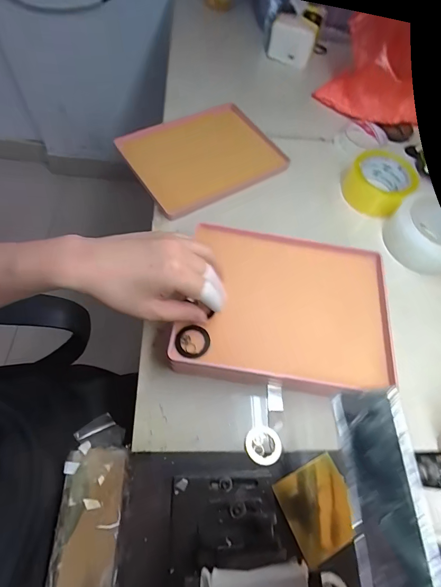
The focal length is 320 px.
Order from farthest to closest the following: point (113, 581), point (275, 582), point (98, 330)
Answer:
point (98, 330), point (113, 581), point (275, 582)

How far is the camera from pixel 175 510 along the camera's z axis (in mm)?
307

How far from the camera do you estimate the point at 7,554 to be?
267 mm

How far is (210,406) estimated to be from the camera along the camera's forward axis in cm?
36.4

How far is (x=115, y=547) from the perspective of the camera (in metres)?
0.29

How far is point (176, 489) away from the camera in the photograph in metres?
0.31

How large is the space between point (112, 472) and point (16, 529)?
8.8 cm

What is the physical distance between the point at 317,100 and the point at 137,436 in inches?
28.27

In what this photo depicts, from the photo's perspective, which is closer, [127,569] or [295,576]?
[295,576]

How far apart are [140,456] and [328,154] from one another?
22.35 inches

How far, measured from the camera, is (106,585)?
28.0cm

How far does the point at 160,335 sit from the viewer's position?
39.2 centimetres

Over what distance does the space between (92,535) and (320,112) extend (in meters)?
0.78

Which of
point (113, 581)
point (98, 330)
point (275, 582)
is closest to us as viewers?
point (275, 582)

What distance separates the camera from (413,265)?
0.47 metres

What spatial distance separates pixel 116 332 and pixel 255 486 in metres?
0.47

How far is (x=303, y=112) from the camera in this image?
704 millimetres

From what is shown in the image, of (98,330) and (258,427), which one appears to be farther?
(98,330)

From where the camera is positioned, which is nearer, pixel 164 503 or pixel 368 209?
pixel 164 503

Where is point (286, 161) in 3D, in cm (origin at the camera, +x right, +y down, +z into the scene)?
(11.2, -22.4, 54.1)

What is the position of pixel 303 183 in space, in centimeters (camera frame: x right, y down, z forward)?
(14.5, -19.3, 55.8)

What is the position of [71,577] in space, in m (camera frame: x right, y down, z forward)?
(-0.131, 0.250, 0.280)

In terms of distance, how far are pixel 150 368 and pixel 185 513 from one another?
0.15 metres
